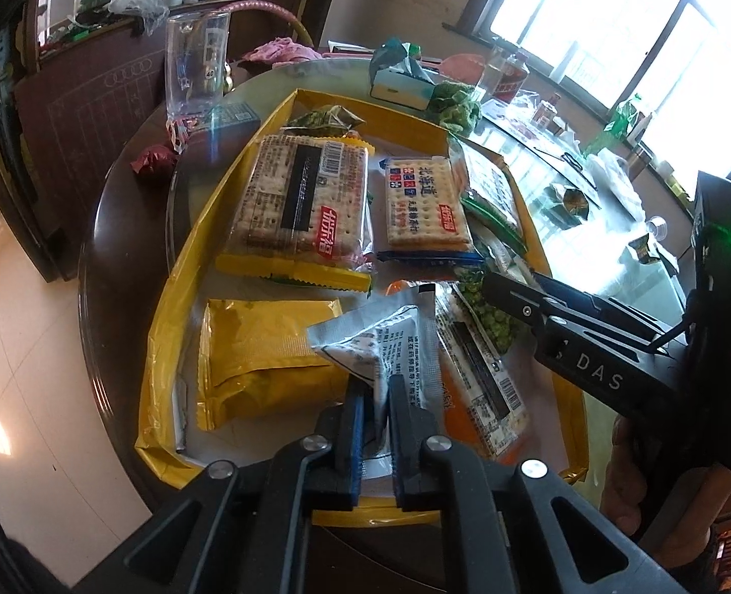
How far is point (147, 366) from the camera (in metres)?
0.097

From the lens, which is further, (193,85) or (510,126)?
(510,126)

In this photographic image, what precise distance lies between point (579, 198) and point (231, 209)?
444 mm

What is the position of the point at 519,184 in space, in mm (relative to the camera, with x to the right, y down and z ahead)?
(214, -157, 375)

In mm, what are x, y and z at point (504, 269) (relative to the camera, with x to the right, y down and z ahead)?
(97, -19, 201)

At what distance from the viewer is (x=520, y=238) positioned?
22.6cm

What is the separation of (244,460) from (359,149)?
0.182 m

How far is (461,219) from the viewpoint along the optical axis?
0.202m

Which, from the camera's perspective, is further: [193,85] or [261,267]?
[193,85]

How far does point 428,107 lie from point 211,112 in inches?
12.37

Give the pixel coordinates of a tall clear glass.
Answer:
(193, 63)

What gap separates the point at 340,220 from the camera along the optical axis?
16.1cm

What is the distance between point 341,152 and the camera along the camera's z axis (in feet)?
0.566

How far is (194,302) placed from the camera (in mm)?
144

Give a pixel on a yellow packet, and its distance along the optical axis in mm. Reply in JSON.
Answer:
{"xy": [264, 350], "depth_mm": 129}

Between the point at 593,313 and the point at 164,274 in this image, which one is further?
the point at 164,274

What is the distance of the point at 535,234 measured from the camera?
22.6cm

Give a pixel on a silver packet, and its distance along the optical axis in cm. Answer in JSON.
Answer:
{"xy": [379, 345], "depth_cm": 11.8}

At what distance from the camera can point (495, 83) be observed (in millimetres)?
647

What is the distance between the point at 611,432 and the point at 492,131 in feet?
1.614

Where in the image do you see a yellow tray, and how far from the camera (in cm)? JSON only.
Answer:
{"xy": [168, 314], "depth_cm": 11.5}
